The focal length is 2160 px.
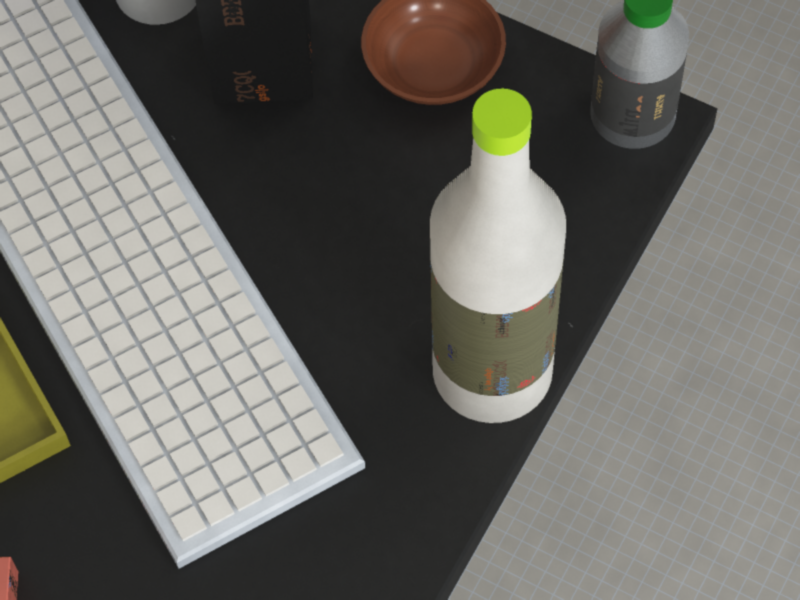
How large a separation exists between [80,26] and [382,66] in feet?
0.69

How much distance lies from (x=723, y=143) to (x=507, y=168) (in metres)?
1.09

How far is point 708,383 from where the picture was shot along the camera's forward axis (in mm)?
2050

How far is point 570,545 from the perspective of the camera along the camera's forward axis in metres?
1.98

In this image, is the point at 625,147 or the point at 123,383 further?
the point at 625,147

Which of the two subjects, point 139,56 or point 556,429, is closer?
point 139,56

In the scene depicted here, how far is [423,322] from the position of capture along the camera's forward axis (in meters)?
1.39

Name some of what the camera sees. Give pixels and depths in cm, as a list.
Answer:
- keyboard (149, 296): 138.0 cm

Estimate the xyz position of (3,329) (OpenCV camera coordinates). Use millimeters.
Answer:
(-251, 19, 1370)

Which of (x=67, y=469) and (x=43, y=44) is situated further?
(x=43, y=44)

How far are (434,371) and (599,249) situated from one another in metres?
0.14

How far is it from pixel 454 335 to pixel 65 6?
40.8 cm

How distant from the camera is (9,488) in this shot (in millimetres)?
1339

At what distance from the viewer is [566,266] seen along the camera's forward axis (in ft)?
4.60

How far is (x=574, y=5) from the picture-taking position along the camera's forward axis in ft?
7.39

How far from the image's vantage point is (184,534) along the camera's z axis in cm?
130.5

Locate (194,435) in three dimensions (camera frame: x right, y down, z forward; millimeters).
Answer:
(-127, 84, 1337)

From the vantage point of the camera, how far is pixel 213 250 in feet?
4.57
